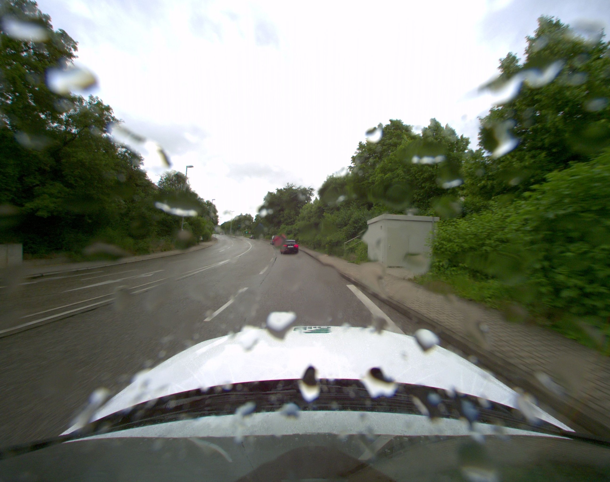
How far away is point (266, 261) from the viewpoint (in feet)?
52.9

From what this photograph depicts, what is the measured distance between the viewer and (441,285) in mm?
6525

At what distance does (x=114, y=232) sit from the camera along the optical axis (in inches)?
682

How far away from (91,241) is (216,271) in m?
12.5

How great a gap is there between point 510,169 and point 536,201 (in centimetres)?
546

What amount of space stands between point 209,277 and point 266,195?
232 feet

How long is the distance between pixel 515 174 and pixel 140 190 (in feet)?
98.1

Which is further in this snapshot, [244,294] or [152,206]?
[152,206]

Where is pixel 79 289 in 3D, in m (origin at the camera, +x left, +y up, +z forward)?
(7.79, -1.67, 7.73)

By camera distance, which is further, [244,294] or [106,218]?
[106,218]

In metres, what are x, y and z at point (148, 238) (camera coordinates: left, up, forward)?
(15.14, 0.13, 21.45)

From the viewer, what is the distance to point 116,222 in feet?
60.8

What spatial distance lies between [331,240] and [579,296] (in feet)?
57.7

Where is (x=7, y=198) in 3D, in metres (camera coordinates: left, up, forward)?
(13.77, 1.85, 10.42)

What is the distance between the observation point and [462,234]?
639cm

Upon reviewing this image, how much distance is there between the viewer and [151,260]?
1861 cm

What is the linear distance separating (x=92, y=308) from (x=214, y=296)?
264 cm

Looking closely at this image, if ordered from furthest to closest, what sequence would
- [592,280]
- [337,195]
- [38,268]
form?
[337,195] > [38,268] > [592,280]

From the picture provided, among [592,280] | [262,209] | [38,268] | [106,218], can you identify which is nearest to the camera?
[592,280]

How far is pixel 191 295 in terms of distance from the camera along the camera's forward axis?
6513 mm

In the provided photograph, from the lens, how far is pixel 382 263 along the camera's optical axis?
12097 millimetres

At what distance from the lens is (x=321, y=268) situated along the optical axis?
12240 millimetres
